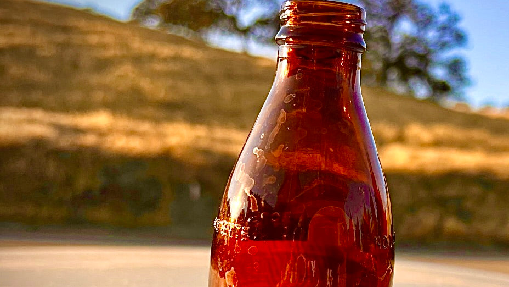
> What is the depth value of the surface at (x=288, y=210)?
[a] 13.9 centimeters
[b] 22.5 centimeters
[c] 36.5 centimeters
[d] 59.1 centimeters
c
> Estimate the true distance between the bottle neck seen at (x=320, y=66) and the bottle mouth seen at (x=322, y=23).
1.5 centimeters
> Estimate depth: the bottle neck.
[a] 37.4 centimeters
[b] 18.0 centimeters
a
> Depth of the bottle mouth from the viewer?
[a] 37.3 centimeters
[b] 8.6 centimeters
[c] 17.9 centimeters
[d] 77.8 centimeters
a
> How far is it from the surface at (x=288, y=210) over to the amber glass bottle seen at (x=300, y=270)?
2.1 centimeters
